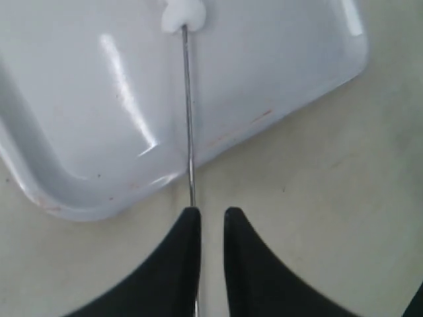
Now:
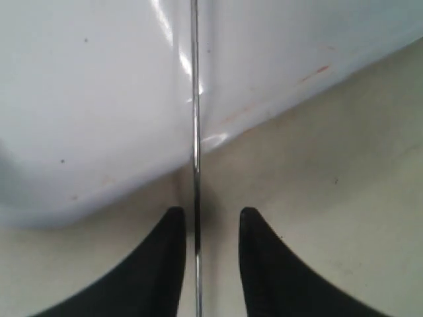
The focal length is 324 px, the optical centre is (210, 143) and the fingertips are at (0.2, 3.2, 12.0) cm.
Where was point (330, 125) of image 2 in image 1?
[277, 149]
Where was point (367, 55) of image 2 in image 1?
[295, 103]
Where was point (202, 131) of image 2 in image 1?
[194, 153]
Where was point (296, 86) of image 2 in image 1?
[252, 123]
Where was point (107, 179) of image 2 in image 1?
[132, 187]
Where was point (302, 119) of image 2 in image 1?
[258, 145]
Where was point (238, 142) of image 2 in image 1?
[217, 160]
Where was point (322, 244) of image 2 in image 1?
[277, 236]
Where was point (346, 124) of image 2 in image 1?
[288, 148]
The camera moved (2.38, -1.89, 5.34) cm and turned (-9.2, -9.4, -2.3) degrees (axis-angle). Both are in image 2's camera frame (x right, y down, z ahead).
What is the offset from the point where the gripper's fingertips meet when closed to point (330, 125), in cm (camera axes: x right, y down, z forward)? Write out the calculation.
In image 1: (277, 149)
Lens distortion: small
With the camera's turn undone = (277, 149) rotated by (9.2, 9.4, 2.3) degrees = (337, 100)
Disparity in y = 100 - 125 = -25 px
Pixels from centre = 100 - 143 = -43 px
Depth = (focal length · move down - pixels from centre · move ahead) / disparity = (324 · (-1.89) - (-43) · 5.34) / (-25) = (-612.36 - (-229.62)) / (-25) = -382.74 / (-25) = 15.3 cm
Right of the camera = (x - centre x) · depth / focal length = (330 - 210) · 15.3 / 324 = 5.7 cm
Down from the camera = (y - centre y) · depth / focal length = (125 - 143) · 15.3 / 324 = -0.9 cm
From the fingertips = (right, down, depth) - fingertips = (5.7, -0.9, 15.3) - (0.2, 3.2, 12.0) = (5.5, -4.1, 3.3) cm
Between the fingers? no
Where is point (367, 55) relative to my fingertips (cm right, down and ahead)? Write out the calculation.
In image 1: (295, 103)
Lens distortion: small
With the camera's turn undone = (295, 103) rotated by (9.2, 9.4, 2.3) degrees = (362, 49)
Disparity in y = 49 - 55 = -6 px, too small to triangulate
Depth ≈ 14.9 cm
Right of the camera = (x - centre x) · depth / focal length = (367 - 210) · 14.9 / 324 = 7.2 cm
Down from the camera = (y - centre y) · depth / focal length = (55 - 143) · 14.9 / 324 = -4.0 cm
From the fingertips = (right, down, depth) - fingertips = (7.2, -4.0, 14.9) - (0.2, 3.2, 12.0) = (7.0, -7.2, 2.9) cm
Between the fingers? no
